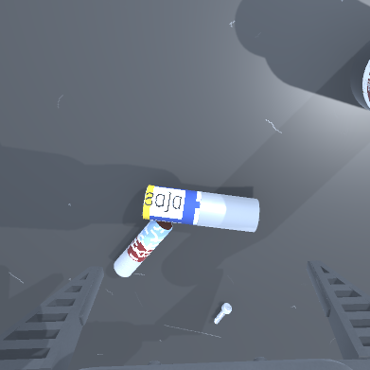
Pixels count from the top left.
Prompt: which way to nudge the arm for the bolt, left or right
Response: right

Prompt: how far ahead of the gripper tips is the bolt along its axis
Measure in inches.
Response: 1.8 inches

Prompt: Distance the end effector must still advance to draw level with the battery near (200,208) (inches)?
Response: 1.4 inches

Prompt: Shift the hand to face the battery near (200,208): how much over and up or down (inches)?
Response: left 0.1 inches, up 0.5 inches

